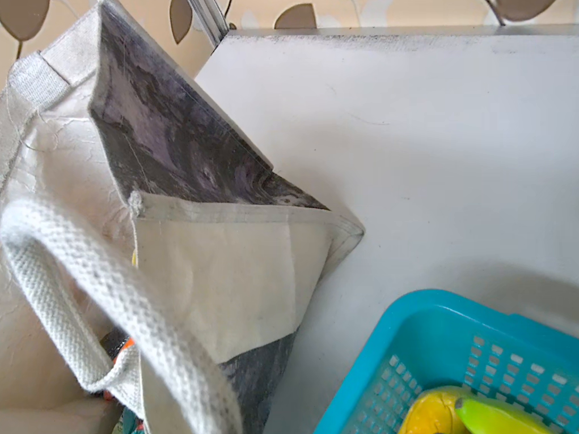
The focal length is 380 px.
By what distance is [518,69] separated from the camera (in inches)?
19.23

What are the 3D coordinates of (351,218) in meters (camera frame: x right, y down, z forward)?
(0.067, 0.004, 0.457)

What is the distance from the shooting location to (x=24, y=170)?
250 millimetres

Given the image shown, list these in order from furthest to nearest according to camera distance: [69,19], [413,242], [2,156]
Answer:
[69,19] → [413,242] → [2,156]

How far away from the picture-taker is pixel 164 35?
0.75 metres

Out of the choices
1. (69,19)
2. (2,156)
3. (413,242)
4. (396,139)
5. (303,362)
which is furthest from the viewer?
(69,19)

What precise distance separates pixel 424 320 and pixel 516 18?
431 mm

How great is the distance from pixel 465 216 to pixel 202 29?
0.65m

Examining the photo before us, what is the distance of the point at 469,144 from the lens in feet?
1.50

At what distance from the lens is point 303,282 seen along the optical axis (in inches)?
13.97

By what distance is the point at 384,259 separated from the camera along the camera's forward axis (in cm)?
41.9

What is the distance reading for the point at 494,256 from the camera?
1.264 feet

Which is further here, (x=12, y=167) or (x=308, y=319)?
(x=308, y=319)

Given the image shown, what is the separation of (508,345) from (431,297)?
4.8 cm

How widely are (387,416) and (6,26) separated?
685 mm

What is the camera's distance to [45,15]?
56.7cm

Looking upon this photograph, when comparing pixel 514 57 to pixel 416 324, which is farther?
pixel 514 57

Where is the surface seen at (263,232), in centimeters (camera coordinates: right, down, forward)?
(-2.1, 1.2, 28.4)

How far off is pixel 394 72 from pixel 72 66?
1.407 feet

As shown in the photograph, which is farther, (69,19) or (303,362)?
(69,19)

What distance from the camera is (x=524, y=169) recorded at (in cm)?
42.3

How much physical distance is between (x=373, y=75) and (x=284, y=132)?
0.14 metres

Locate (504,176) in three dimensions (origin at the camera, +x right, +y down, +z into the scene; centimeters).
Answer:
(20.6, -3.5, 42.6)
